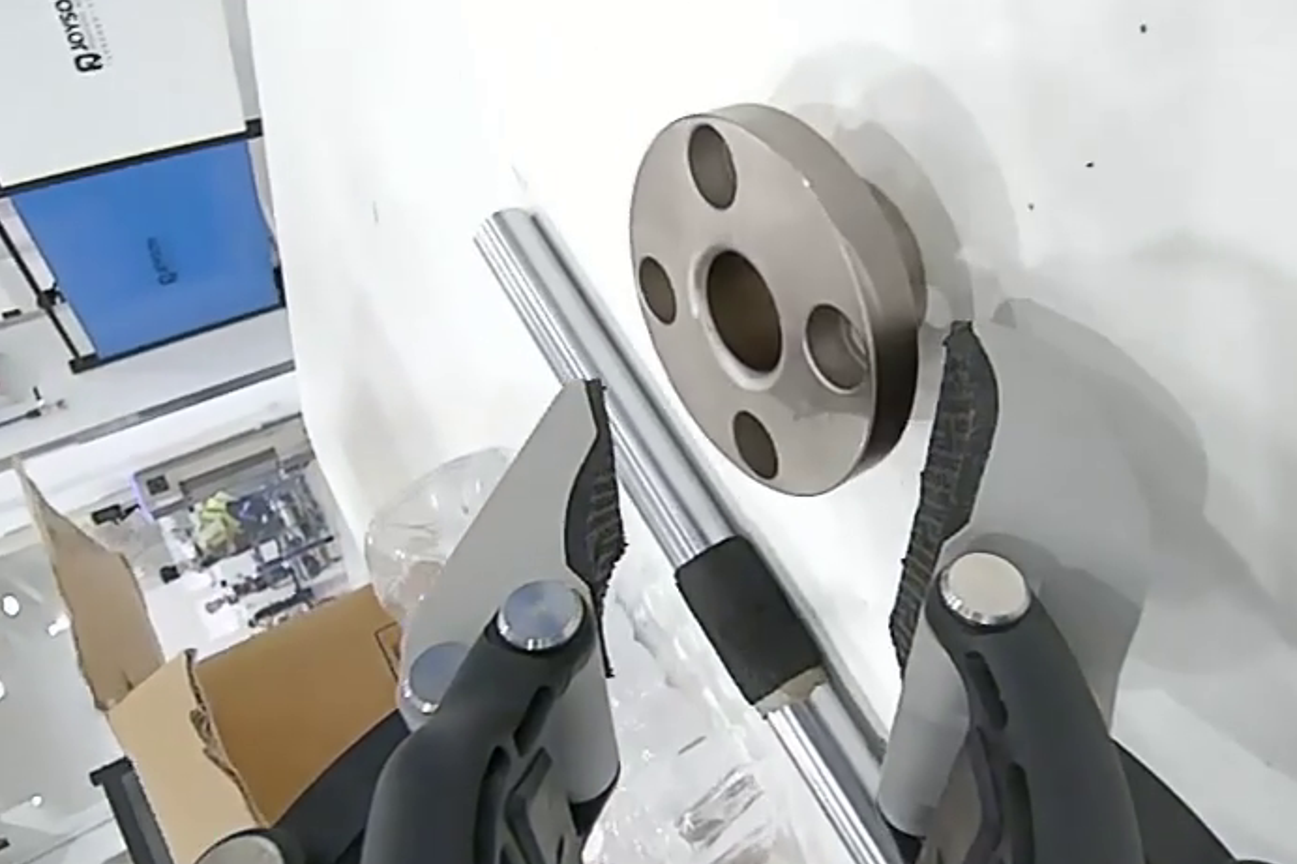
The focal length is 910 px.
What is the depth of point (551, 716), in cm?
7.9
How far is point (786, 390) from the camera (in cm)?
12.5
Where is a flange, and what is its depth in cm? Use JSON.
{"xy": [780, 298], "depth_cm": 11.8}
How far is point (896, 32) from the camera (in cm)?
11.4
